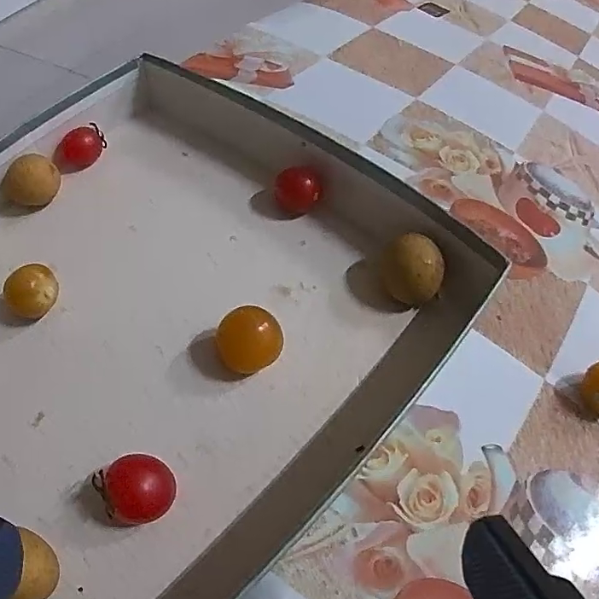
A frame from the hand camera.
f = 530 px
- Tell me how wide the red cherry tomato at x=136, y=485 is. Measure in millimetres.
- That'd be about 22mm.
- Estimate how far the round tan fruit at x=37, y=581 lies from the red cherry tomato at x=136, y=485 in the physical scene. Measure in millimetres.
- Just about 44mm.
